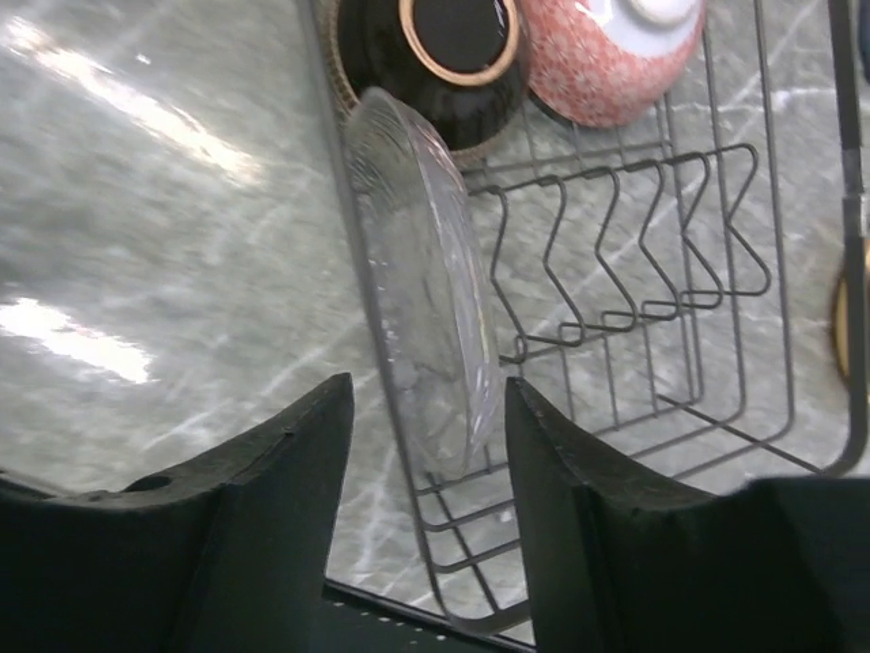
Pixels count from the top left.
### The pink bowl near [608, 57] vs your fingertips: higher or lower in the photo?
In the photo, the pink bowl near [608, 57] appears higher than the fingertips.

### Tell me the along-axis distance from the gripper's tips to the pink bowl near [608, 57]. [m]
About 0.195 meters.

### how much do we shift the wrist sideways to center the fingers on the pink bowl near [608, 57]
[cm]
About 8.6 centimeters right, I think.

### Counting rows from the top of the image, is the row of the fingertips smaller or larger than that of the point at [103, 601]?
The row number is smaller for the fingertips.

